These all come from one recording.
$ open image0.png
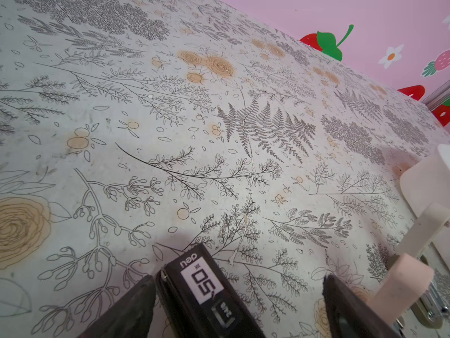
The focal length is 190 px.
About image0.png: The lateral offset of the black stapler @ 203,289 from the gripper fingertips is 2 cm to the left.
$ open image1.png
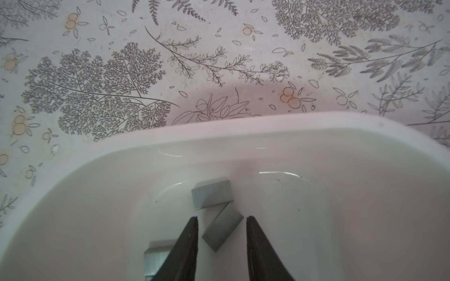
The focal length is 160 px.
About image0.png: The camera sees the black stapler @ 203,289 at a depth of 9 cm.
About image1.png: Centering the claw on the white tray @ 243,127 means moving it 1 cm to the right and 7 cm up.
